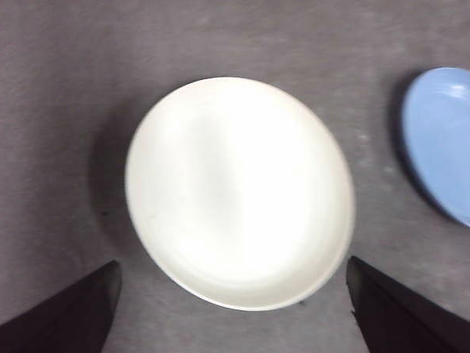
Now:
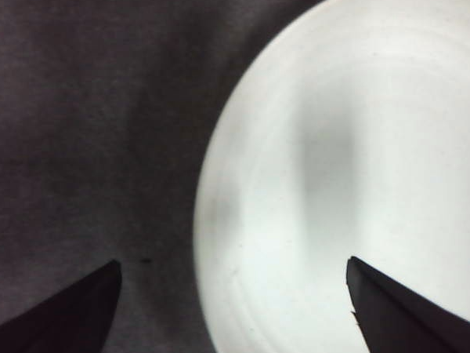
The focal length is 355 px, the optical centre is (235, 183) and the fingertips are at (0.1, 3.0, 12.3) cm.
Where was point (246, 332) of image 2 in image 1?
[162, 245]
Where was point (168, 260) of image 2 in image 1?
[116, 212]
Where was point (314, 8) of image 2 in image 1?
[185, 85]
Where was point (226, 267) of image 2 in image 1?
[147, 211]
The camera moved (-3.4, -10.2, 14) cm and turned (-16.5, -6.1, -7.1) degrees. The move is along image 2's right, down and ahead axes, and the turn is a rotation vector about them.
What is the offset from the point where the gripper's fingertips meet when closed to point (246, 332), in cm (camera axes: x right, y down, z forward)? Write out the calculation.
Same point in image 1: (162, 245)
Lens distortion: small
Corrected for the turn = (162, 245) rotated by (16.5, 6.1, 7.1) degrees = (200, 135)
Parallax in y = 135 - 332 = -197 px
Pixels from centre = 135 - 183 = -48 px
Depth = (focal length × move down - pixels from centre × move ahead) / parallax = (355 × (-10.2) - (-48) × 14) / (-197) = (-3621 - (-672)) / (-197) = -2949 / (-197) = 15.0 cm
Right of the camera = (x - centre x) × depth / focal length = (246 - 235) × 15.0 / 355 = 0.5 cm
Down from the camera = (y - centre y) × depth / focal length = (332 - 183) × 15.0 / 355 = 6.3 cm
From the fingertips = (right, down, depth) - fingertips = (0.5, 6.3, 15.0) - (0.1, 3.0, 12.3) = (0.4, 3.3, 2.7) cm
Would the fingertips close on that exact spot? no
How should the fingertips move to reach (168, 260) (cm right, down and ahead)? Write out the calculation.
Same point in image 1: (116, 212)
Lens distortion: small
Corrected for the turn = (116, 212) rotated by (16.5, 6.1, 7.1) degrees = (158, 97)
Parallax in y = 97 - 260 = -163 px
Pixels from centre = 97 - 183 = -86 px
Depth = (focal length × move down - pixels from centre × move ahead) / parallax = (355 × (-10.2) - (-86) × 14) / (-163) = (-3621 - (-1204)) / (-163) = -2417 / (-163) = 14.8 cm
Right of the camera = (x - centre x) × depth / focal length = (168 - 235) × 14.8 / 355 = -2.8 cm
Down from the camera = (y - centre y) × depth / focal length = (260 - 183) × 14.8 / 355 = 3.2 cm
From the fingertips = (right, down, depth) - fingertips = (-2.8, 3.2, 14.8) - (0.1, 3.0, 12.3) = (-2.9, 0.2, 2.5) cm
Would the fingertips close on that exact spot? no
